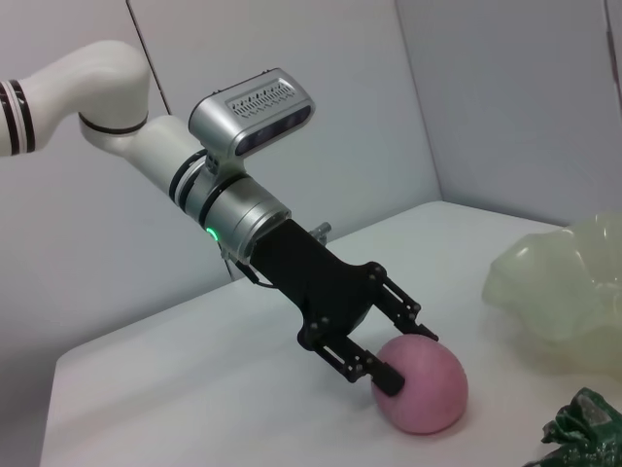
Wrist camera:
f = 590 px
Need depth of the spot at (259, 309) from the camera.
The spot at (259, 309) has a depth from the camera of 717 mm.

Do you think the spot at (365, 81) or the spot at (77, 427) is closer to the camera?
Between the spot at (77, 427) and the spot at (365, 81), the nearer to the camera turns out to be the spot at (77, 427).

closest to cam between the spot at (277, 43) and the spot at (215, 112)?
From the camera's viewpoint, the closer of the spot at (277, 43) and the spot at (215, 112) is the spot at (215, 112).

